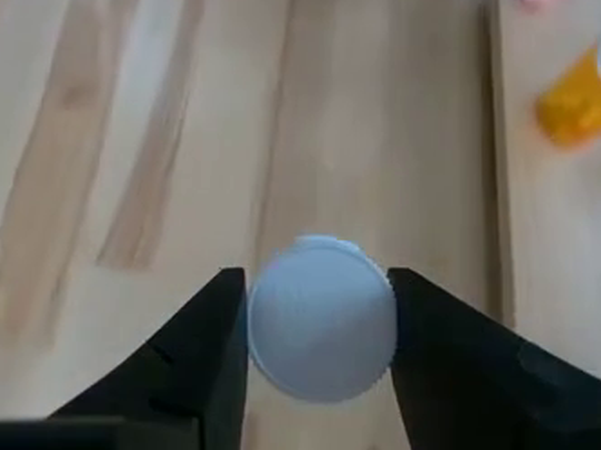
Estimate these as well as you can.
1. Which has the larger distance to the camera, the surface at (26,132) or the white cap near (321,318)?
surface at (26,132)
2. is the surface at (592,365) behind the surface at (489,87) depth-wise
nope
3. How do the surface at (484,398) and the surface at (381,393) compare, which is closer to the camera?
surface at (484,398)
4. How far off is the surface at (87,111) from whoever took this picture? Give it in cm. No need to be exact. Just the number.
34
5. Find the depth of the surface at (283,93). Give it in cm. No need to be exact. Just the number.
37
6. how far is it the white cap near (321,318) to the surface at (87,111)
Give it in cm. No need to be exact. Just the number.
29
